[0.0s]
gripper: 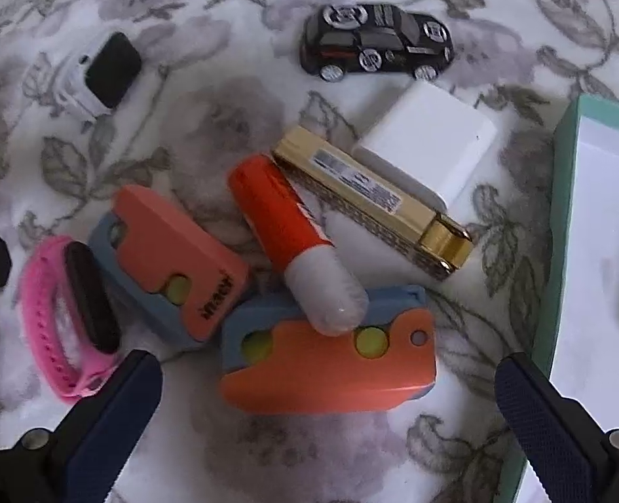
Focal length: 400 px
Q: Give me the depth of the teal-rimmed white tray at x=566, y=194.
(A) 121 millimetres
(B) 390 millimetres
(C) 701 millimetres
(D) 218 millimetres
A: A
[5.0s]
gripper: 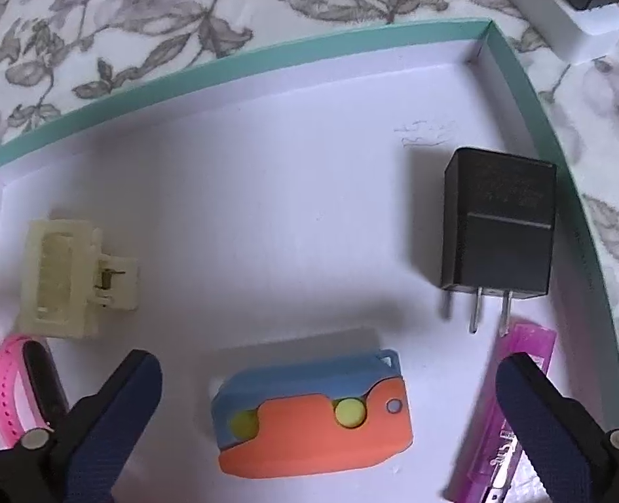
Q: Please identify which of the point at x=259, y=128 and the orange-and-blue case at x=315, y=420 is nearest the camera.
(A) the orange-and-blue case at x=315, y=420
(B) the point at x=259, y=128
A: A
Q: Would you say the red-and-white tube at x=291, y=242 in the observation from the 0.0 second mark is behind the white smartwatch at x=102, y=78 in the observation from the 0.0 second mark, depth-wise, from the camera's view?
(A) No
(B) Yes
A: A
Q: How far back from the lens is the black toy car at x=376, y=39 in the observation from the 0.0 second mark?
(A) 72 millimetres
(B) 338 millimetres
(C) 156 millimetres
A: C
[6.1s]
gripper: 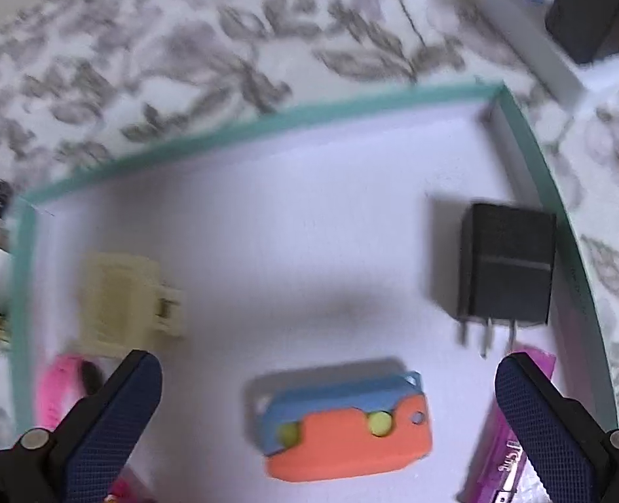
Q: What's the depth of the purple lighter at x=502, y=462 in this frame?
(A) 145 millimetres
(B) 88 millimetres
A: A
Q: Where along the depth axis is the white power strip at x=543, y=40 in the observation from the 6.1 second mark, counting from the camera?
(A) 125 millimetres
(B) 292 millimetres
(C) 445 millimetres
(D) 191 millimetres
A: D
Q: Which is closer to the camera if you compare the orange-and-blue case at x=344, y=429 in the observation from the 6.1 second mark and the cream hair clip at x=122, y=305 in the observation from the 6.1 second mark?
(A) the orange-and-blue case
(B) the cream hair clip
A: A
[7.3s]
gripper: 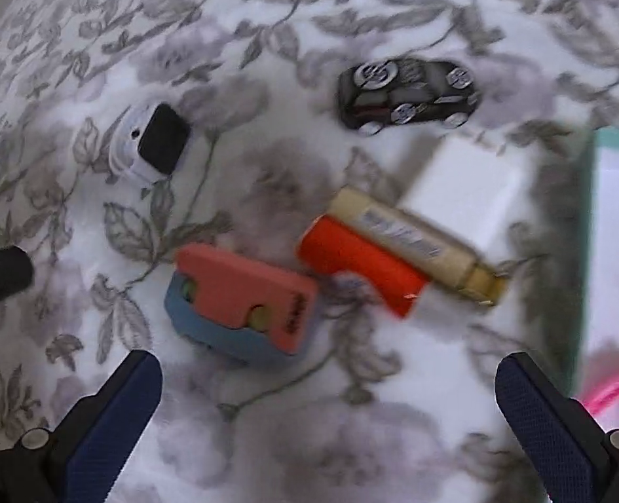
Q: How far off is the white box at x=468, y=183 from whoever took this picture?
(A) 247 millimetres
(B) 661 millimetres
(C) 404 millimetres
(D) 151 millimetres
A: D
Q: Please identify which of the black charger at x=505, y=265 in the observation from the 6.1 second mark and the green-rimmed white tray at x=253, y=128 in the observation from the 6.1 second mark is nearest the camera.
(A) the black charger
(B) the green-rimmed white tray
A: A
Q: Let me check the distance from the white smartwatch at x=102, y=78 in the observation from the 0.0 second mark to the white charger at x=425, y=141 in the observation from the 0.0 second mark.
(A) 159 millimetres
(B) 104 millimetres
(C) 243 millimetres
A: A
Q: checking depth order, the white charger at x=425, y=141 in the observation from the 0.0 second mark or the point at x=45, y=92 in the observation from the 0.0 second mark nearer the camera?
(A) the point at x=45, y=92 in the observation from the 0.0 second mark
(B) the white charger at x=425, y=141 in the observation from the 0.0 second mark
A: B
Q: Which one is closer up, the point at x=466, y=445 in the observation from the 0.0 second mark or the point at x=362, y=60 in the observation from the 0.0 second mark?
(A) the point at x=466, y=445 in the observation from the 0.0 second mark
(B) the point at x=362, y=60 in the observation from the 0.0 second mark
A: A
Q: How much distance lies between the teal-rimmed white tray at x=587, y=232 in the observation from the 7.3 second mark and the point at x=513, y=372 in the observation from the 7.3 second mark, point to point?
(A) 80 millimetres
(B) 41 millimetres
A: A
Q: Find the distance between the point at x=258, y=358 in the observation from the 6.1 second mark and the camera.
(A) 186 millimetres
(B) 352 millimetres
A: A
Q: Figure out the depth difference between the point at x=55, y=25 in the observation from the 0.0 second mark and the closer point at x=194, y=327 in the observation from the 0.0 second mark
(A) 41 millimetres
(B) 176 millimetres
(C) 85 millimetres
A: C
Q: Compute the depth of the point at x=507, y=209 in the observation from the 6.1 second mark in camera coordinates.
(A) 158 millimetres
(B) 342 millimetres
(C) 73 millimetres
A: A
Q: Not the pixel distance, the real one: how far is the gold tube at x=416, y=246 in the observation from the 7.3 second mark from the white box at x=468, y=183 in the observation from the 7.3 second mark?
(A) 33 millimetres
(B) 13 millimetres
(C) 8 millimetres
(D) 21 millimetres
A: A
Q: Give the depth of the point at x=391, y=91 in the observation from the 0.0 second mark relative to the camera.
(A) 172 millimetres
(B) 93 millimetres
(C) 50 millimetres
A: A
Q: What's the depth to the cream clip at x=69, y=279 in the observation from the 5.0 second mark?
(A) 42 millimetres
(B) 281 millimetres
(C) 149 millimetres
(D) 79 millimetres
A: C
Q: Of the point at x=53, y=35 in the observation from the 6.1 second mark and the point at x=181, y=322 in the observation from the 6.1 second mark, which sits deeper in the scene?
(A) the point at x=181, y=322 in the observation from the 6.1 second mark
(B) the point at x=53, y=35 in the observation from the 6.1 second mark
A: B
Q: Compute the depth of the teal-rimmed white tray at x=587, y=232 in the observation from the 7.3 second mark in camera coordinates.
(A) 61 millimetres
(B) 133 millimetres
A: B
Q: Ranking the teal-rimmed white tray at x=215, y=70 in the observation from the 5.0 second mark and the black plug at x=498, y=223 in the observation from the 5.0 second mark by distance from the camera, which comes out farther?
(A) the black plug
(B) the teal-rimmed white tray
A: B
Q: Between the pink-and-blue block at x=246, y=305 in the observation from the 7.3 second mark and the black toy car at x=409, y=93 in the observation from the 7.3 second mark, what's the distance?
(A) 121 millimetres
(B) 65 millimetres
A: A
